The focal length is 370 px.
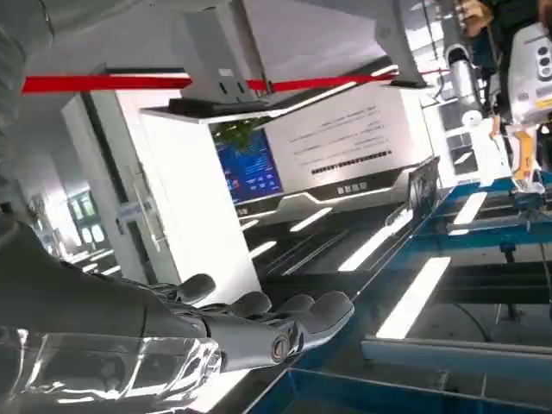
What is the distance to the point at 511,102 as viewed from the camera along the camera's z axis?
1574 mm

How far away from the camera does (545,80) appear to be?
4.819ft

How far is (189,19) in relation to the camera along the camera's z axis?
4.084 ft

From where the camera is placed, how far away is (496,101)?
1.64 metres

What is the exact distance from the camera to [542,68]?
1.47 meters
